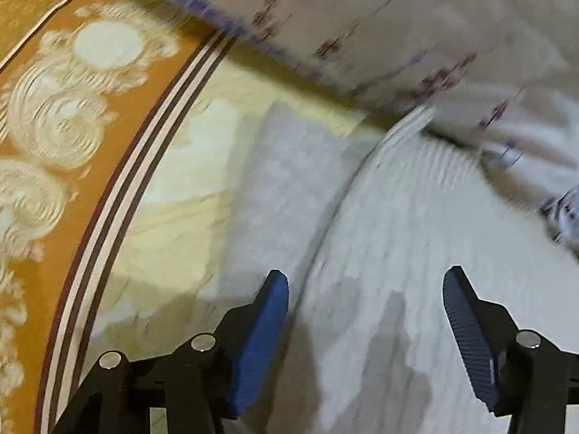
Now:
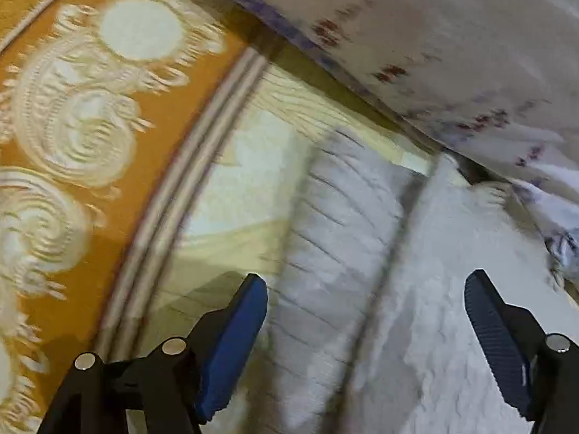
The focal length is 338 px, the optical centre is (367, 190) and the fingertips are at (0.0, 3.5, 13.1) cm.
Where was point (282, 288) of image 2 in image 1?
[232, 254]
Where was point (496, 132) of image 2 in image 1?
[447, 95]
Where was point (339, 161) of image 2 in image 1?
[281, 136]
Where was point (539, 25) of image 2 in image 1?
out of view
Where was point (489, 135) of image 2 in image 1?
[442, 99]
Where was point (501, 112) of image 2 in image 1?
[444, 71]
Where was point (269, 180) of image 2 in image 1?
[219, 157]
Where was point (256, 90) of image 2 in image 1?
[207, 82]
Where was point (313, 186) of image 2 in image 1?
[258, 161]
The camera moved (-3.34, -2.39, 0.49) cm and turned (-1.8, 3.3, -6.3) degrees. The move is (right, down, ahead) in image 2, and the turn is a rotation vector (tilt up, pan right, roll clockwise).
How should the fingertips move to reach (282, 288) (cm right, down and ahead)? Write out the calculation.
In image 1: (232, 254)
Lens distortion: too large to triangulate
Depth ≈ 12.0 cm
Right of the camera ≈ -3.1 cm
Down from the camera ≈ 3.7 cm
From the fingertips = (right, down, depth) - fingertips = (-3.1, 3.7, 12.0) - (0.0, 3.5, 13.1) = (-3.1, 0.2, -1.1) cm
Between the fingers? maybe
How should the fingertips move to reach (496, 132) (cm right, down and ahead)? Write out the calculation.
In image 1: (447, 95)
Lens distortion: small
Corrected for the turn = (447, 95) rotated by (1.8, -3.3, 6.3) degrees = (438, 93)
Shift in x = 438 - 496 = -58 px
Pixels from centre = 438 - 367 = 71 px
Depth = (focal length · move right - pixels from centre · move ahead) / shift = (338 · (-3.34) - 71 · 0.49) / (-58) = (-1128.92 - 34.79) / (-58) = -1163.71 / (-58) = 20.1 cm
Right of the camera ≈ 8.2 cm
Down from the camera ≈ -3.7 cm
From the fingertips = (right, down, depth) - fingertips = (8.2, -3.7, 20.1) - (0.0, 3.5, 13.1) = (8.2, -7.2, 7.0) cm
Between the fingers? no
